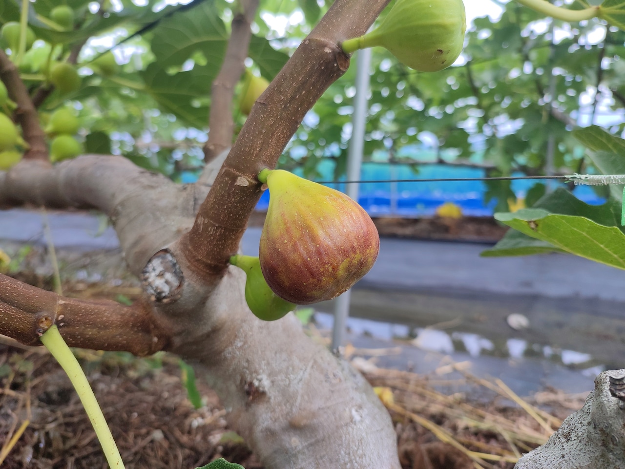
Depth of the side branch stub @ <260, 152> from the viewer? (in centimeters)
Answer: around 27.1 centimeters
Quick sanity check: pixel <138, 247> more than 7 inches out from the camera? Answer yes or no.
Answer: yes
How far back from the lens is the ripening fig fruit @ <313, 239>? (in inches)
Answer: around 9.4 inches
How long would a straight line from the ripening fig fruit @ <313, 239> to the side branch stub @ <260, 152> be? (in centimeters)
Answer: around 6.5 centimeters
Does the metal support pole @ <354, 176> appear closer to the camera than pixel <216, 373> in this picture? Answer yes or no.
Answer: no
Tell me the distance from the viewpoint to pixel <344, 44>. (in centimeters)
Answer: around 25.6 centimeters
